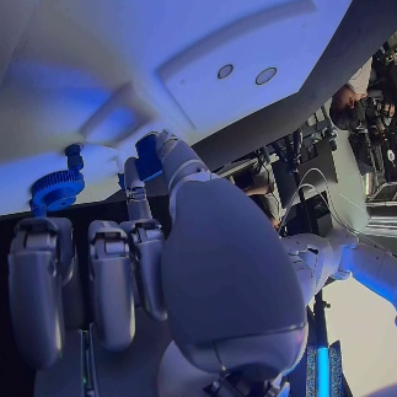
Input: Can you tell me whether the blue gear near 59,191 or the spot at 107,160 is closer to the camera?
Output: Between the spot at 107,160 and the blue gear near 59,191, the nearer to the camera turns out to be the blue gear near 59,191.
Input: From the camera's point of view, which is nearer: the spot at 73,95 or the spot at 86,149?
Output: Checking the spot at 73,95 against the spot at 86,149, the one with less depth is the spot at 73,95.
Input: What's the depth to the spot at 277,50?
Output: The spot at 277,50 appears at a camera distance of 10.0 centimetres.
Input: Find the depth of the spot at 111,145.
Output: The depth of the spot at 111,145 is 12.5 centimetres.
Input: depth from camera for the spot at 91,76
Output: Seen from the camera, the spot at 91,76 lies at a depth of 6.7 centimetres.
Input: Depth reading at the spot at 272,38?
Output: The spot at 272,38 appears at a camera distance of 8.6 centimetres.
